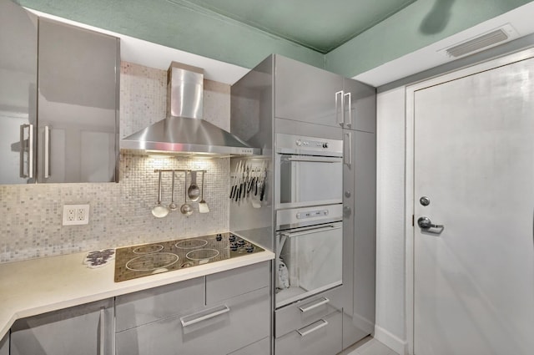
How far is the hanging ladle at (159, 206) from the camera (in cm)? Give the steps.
Edges: (160, 169), (159, 218)
Real span ≈ 33.7 cm
Apparent span = √((160 − 159)² + (218 − 169)²) = 49 px
Focal length ≈ 240 px
Distance = focal length × real span / apparent span = 240 × 33.7 / 49 = 165.1 cm
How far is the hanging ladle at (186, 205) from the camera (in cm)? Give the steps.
Edges: (184, 171), (189, 215)
Real span ≈ 32.8 cm
Apparent span = √((189 − 184)² + (215 − 171)²) = 44 px
Distance = focal length × real span / apparent span = 240 × 32.8 / 44 = 178.9 cm
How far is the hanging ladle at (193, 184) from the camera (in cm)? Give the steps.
Edges: (193, 170), (193, 201)
Real span ≈ 23.2 cm
Apparent span = 201 − 170 = 31 px
Distance = focal length × real span / apparent span = 240 × 23.2 / 31 = 179.6 cm
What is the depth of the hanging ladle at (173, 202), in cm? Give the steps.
Edges: (173, 170), (172, 210)
Real span ≈ 29.6 cm
Apparent span = √((173 − 172)² + (210 − 170)²) = 40 px
Distance = focal length × real span / apparent span = 240 × 29.6 / 40 = 177.6 cm
